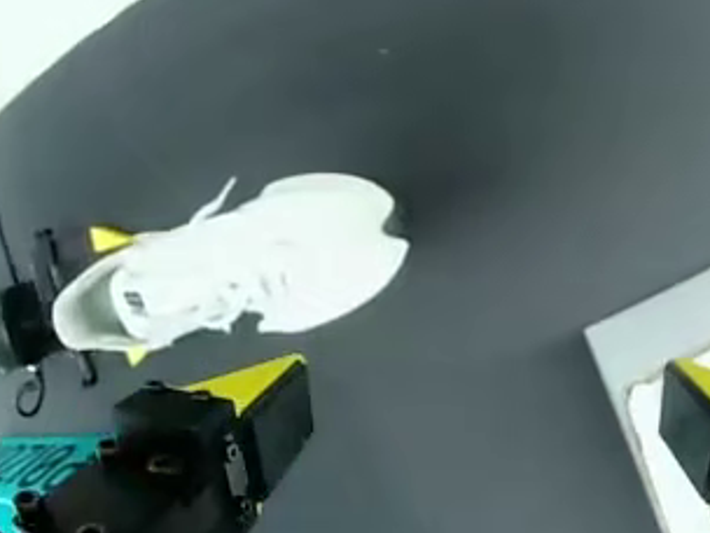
[request] Need depth of the surface at 96,22 from the camera. Measure in cm.
[reply] 122.7 centimeters
[request] Please compare the surface at 585,333 and the surface at 423,447 and say which is nearer to the camera.
[reply] the surface at 585,333
[request] I need the actual distance from the surface at 585,333 to the surface at 416,442, not the on-screen one. Measure in cm.
[reply] 17.3 centimeters
[request] I want to know how far the surface at 465,223 is from the camera. Measure in cm.
[reply] 35.6 centimeters
[request] Has the surface at 493,312 got more than 30 centimeters of space between it and the camera?
[reply] yes
[request] Now determine: the surface at 416,442 or the surface at 638,277, which is farther from the camera?
[reply] the surface at 416,442
[request] If you measured straight from the surface at 96,22 to the surface at 638,277 with a ruler, what would you get? Measure in cm.
[reply] 154.0 centimeters
